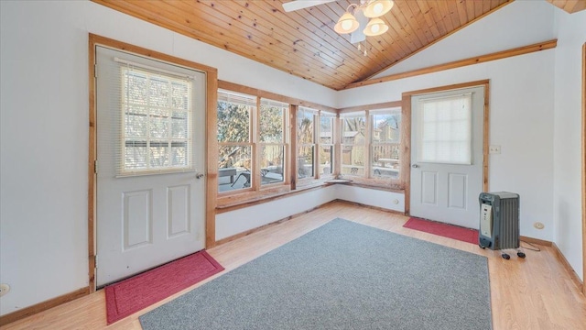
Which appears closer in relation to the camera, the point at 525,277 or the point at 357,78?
the point at 525,277

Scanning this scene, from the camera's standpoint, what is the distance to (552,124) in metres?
2.95

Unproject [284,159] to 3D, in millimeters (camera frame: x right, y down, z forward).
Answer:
(-157, -91, 4141)

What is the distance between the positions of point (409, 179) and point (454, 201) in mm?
752

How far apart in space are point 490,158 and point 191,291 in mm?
4268

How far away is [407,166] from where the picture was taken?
13.8ft

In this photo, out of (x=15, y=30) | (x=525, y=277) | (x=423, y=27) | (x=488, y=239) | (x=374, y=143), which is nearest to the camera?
(x=15, y=30)

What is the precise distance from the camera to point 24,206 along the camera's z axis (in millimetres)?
1759

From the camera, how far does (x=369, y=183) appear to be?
4758 mm

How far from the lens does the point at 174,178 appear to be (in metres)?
2.58

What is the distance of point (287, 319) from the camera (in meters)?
1.73

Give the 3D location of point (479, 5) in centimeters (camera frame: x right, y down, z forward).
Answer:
(272, -232, 334)

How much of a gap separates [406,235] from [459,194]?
1193mm

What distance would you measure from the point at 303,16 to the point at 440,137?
2.91 metres

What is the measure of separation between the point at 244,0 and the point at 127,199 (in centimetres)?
236

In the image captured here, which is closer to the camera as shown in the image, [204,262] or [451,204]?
[204,262]

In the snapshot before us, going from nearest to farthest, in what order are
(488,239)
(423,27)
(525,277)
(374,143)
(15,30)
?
(15,30) < (525,277) < (488,239) < (423,27) < (374,143)

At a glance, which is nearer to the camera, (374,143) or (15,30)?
(15,30)

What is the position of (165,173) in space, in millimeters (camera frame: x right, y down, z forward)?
(-1392, 95, 2494)

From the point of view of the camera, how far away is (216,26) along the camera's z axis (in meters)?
2.63

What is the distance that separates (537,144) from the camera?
304 cm

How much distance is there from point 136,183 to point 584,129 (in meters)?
4.17

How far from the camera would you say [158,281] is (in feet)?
7.26
